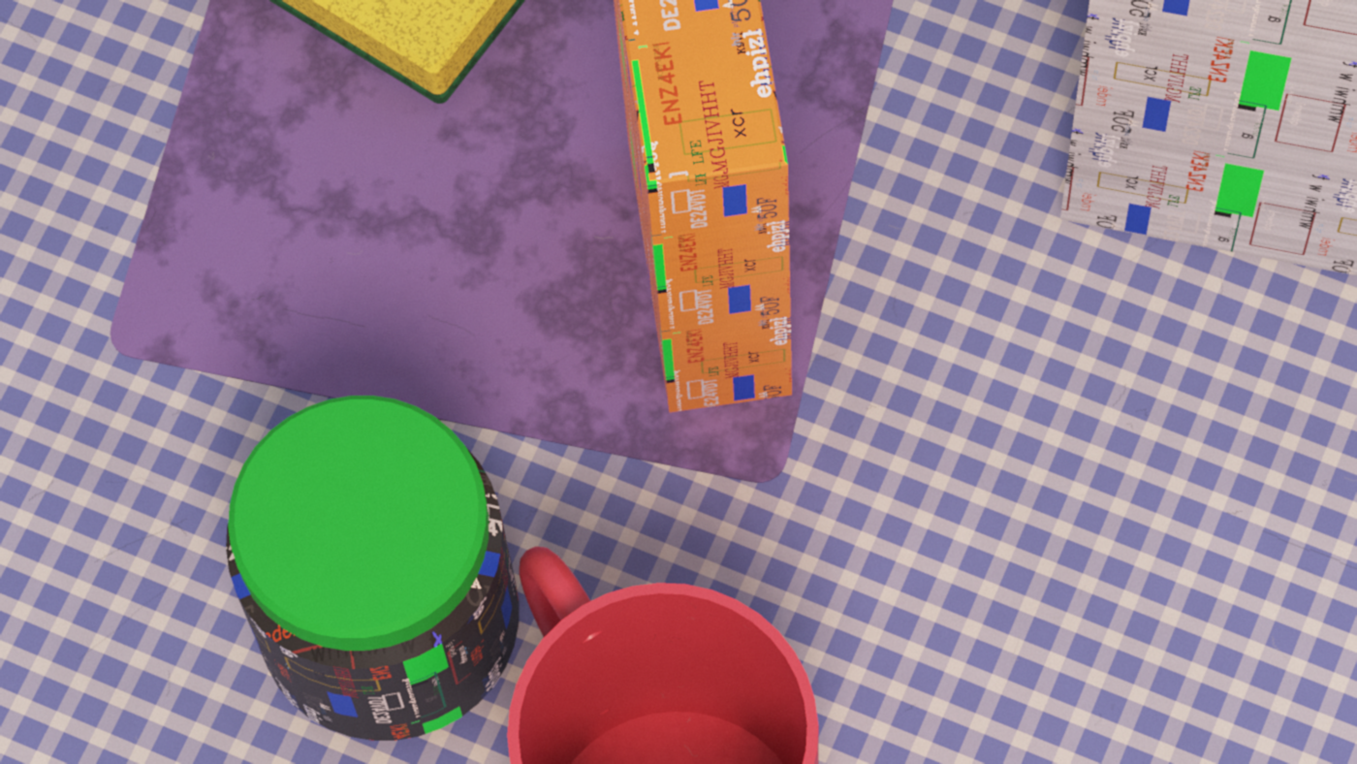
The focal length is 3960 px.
The mug @ column 654, row 678 — depth?
115.9 cm
Next, the distance between the box @ column 710, row 195 and the jar @ column 373, row 567.
14.3 cm
How far back from the lens is the jar @ column 373, row 567?
111.4 cm
